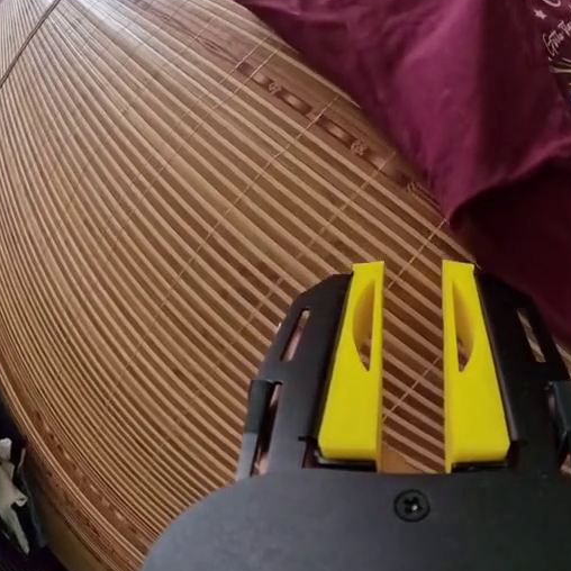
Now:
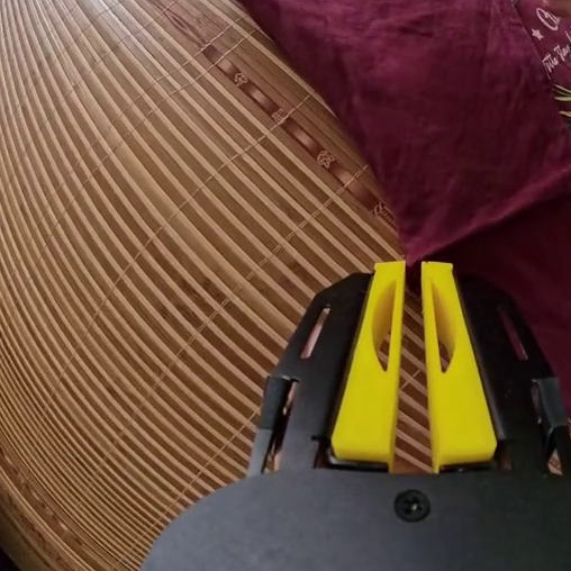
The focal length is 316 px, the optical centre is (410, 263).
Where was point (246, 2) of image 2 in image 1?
[270, 22]
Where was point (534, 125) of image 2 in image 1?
[546, 96]
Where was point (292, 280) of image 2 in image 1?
[337, 256]
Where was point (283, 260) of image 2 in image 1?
[328, 239]
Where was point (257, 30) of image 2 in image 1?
[284, 45]
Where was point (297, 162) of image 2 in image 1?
[333, 153]
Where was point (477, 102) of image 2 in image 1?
[489, 82]
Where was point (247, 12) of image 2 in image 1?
[273, 31]
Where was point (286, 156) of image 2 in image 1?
[323, 149]
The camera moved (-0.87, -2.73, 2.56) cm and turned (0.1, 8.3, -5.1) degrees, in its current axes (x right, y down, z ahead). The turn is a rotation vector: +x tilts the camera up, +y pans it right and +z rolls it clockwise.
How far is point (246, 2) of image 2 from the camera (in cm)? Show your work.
Match in image 1: (270, 22)
Lens distortion: too large to triangulate
Estimated depth ≈ 23.6 cm
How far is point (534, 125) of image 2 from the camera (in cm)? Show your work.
Match in image 1: (546, 96)
Lens distortion: too large to triangulate
Estimated depth ≈ 28.9 cm
